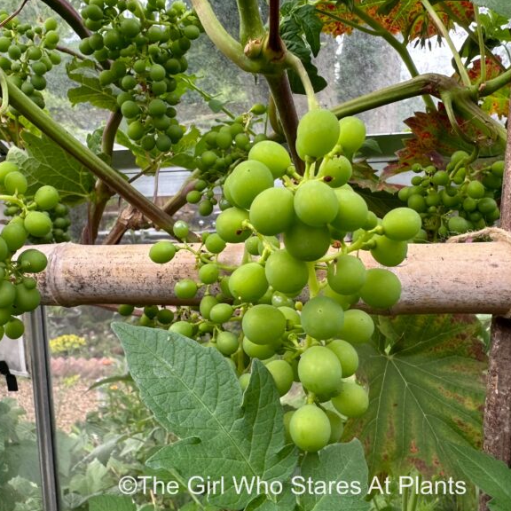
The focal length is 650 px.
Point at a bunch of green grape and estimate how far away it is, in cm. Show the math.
Location: (291, 267)
Edge pixels: (288, 436), (305, 114)
Span in pixels = √((305 − 288)² + (436 − 114)²) = 322 px
Real span ≈ 12.4 cm
Distance from the camera = focal length × real span ÷ span in pixels = 650 × 12.4 ÷ 322 = 25.0 cm
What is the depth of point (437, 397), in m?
0.421
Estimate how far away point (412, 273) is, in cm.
32.7
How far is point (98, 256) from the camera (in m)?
0.384
